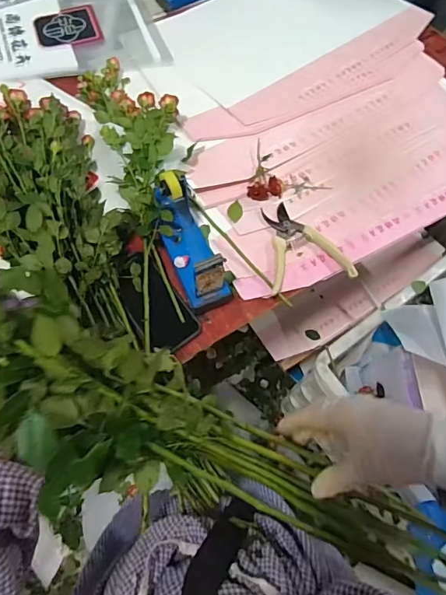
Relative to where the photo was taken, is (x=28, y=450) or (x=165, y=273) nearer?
(x=28, y=450)

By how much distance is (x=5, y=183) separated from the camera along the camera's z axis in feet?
2.053

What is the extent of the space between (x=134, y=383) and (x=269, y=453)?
0.141 meters

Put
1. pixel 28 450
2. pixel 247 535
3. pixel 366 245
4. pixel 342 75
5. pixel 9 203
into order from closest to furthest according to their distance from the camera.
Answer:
pixel 28 450, pixel 247 535, pixel 9 203, pixel 366 245, pixel 342 75

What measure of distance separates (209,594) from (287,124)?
2.258 ft

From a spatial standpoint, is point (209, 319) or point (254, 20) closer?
point (209, 319)

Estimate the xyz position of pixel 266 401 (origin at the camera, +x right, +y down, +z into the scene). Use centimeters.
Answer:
(12.4, 30.2, 140.1)

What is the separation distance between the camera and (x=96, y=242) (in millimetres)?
606

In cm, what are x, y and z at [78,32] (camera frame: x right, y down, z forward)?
(-32.0, -58.8, 85.8)

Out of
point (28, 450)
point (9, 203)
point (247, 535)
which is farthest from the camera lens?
point (9, 203)

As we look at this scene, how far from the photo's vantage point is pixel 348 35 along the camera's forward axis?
2.859 feet

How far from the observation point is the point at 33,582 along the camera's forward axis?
45.41 inches

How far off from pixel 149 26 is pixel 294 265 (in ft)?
2.135

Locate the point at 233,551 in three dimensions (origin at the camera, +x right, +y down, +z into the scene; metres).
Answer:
(0.007, 0.236, 0.455)

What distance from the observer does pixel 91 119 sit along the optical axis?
755 millimetres

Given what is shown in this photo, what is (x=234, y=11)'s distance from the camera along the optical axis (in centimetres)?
89.5

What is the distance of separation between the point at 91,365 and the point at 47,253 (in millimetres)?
340

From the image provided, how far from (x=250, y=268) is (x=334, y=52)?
0.528 metres

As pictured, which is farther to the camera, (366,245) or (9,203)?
(366,245)

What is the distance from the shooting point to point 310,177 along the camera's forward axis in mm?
752

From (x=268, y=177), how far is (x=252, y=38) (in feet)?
1.232

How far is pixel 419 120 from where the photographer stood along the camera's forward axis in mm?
816

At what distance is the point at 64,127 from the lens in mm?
677
